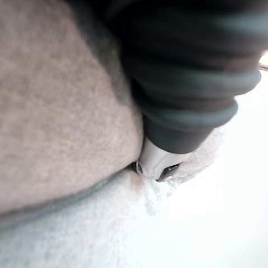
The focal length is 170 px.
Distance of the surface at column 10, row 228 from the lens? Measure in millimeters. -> 62 mm.
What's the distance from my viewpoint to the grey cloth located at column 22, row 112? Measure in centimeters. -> 5.3 cm.
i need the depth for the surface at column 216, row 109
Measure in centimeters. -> 7.9 cm.
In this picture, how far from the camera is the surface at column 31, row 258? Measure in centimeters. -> 6.1 cm.
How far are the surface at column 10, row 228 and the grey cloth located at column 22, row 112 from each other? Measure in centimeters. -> 4.7 cm.
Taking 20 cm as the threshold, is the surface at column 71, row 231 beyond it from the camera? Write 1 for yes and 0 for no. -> 0
